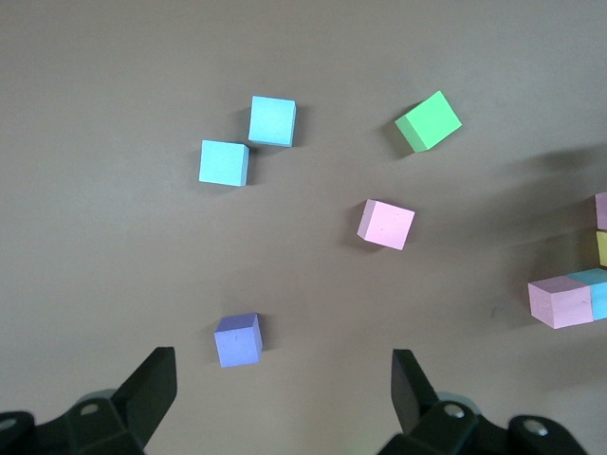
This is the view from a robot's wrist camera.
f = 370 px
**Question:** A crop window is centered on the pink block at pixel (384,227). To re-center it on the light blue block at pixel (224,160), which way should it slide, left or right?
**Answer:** Left.

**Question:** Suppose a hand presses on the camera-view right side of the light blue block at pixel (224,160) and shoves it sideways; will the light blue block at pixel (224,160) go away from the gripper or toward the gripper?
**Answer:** Away from the gripper.

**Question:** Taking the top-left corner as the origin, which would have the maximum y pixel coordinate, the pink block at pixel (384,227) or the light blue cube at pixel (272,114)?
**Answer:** The pink block.

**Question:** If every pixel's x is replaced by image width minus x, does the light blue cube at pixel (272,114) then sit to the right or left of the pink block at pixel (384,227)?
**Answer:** Right.

